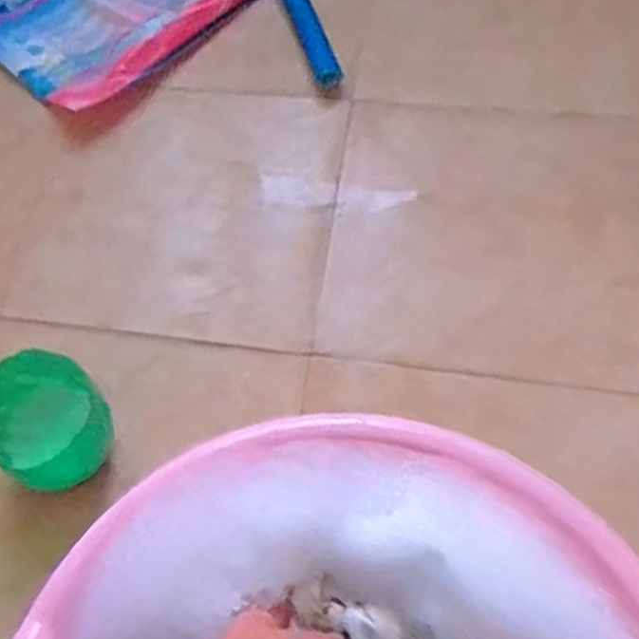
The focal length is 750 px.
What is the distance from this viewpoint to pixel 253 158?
75.9cm

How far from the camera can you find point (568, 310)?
0.676 metres

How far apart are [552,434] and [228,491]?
0.302 meters

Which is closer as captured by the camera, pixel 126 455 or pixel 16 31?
pixel 126 455

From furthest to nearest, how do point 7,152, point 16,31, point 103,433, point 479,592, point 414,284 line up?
point 16,31, point 7,152, point 414,284, point 103,433, point 479,592

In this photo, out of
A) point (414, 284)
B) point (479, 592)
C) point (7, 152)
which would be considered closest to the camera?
point (479, 592)

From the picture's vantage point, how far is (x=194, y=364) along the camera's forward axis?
659mm

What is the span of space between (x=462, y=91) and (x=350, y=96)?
12.3 centimetres

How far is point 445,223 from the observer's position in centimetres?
69.7

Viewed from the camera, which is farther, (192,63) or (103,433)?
(192,63)

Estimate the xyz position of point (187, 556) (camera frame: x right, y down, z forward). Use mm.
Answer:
(-79, 141, 444)

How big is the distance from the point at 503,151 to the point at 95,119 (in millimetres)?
423

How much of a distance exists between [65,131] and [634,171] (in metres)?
0.567

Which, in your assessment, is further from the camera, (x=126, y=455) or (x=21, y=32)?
(x=21, y=32)

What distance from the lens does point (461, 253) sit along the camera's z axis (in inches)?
27.00

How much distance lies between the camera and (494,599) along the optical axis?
17.01 inches

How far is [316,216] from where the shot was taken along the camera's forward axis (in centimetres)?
72.5

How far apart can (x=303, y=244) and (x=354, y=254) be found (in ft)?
0.176

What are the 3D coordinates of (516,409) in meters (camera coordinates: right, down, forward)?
(0.163, 0.075, 0.643)

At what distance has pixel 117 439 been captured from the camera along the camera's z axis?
2.026 feet

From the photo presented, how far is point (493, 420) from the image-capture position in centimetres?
63.9

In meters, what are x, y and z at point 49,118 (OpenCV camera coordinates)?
(-0.288, -0.216, 0.772)

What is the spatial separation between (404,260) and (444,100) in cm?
23.0
